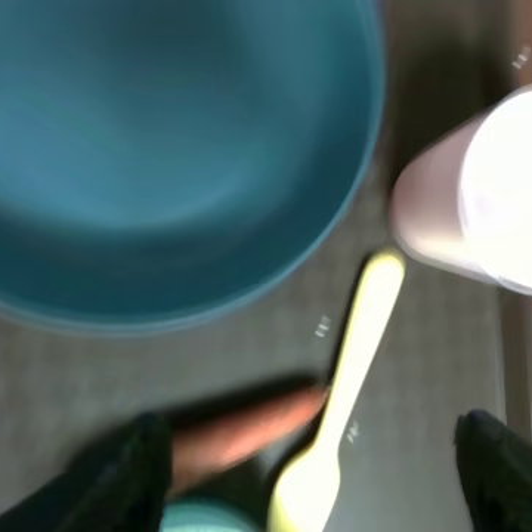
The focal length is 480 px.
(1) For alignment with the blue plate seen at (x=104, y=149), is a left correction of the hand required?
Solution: yes
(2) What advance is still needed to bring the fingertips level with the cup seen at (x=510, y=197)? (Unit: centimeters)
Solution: about 11.1 cm
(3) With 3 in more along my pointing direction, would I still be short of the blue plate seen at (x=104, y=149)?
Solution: yes
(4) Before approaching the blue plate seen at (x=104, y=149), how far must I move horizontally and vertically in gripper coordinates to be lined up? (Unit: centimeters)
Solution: left 9.4 cm / up 2.4 cm
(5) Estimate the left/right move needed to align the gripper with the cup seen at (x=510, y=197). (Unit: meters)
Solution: right 0.080 m
